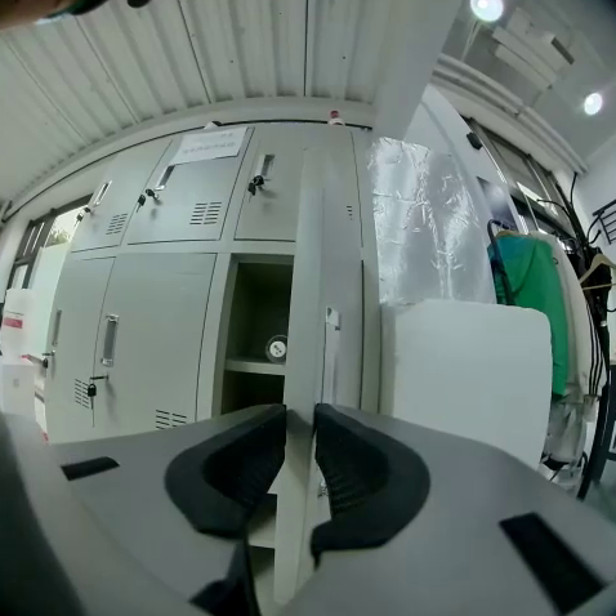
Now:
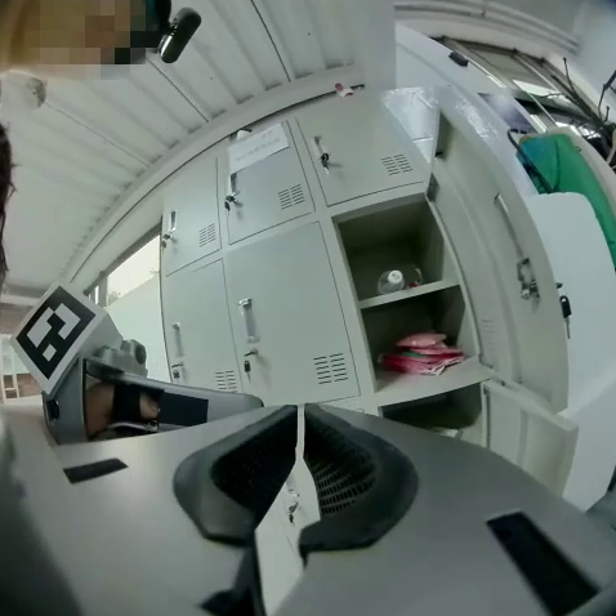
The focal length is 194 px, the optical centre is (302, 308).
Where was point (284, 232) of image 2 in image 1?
[178, 252]
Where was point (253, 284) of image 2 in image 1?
[128, 299]
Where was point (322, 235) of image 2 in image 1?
[213, 270]
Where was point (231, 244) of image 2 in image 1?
[129, 244]
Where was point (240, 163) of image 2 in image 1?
[185, 156]
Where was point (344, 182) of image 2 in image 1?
[267, 217]
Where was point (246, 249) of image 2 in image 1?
[138, 256]
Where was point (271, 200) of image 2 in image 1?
[187, 209]
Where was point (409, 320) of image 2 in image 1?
hidden
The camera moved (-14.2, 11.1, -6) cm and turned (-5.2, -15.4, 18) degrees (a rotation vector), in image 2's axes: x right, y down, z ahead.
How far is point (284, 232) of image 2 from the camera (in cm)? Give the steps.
In image 1: (178, 252)
Lens distortion: too large to triangulate
Depth by eye ≈ 48.0 cm
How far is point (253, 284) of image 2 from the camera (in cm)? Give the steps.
In image 1: (128, 299)
Lens distortion: too large to triangulate
Depth by eye ≈ 49.2 cm
